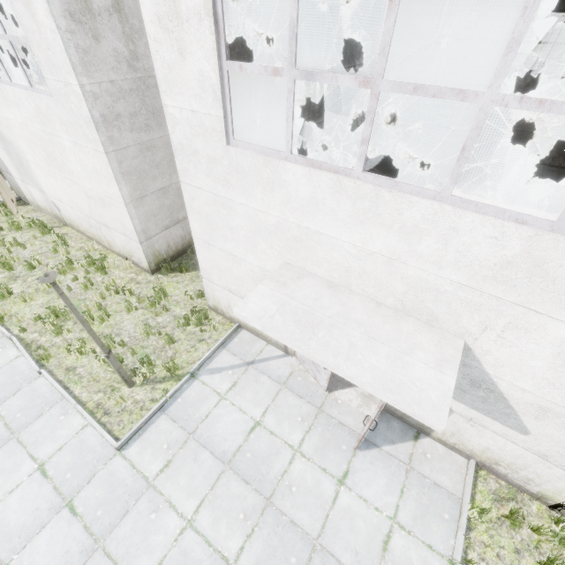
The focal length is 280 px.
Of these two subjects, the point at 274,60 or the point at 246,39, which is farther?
the point at 274,60

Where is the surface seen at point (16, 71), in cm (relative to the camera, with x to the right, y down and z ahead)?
(-2550, -2017, 2706)

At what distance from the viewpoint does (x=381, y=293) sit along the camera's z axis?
15.0 ft

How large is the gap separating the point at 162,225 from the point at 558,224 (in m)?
9.18

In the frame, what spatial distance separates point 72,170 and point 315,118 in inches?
296

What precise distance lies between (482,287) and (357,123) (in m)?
10.8

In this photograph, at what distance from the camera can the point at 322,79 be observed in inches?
131

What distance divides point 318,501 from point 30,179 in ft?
46.8

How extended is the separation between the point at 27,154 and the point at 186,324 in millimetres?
8257

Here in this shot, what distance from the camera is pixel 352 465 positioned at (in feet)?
18.4

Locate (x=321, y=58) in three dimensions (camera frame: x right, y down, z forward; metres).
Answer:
(1.11, -6.31, 7.96)

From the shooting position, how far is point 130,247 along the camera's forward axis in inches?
363

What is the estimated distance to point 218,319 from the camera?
8.23m

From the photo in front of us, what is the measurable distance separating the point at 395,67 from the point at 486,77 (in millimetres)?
4913

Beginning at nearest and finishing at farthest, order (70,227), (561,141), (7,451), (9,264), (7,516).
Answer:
(7,516), (7,451), (9,264), (70,227), (561,141)

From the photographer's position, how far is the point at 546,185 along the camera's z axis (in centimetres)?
1091

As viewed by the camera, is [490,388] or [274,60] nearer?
[490,388]

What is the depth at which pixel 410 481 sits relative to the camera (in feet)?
17.9

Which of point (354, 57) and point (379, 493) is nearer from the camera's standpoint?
point (379, 493)

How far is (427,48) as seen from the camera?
571 inches

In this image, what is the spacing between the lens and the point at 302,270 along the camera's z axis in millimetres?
5238

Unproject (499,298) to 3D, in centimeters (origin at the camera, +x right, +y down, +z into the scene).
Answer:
(275, 21, 358)

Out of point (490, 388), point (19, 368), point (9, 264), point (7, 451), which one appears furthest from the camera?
point (9, 264)
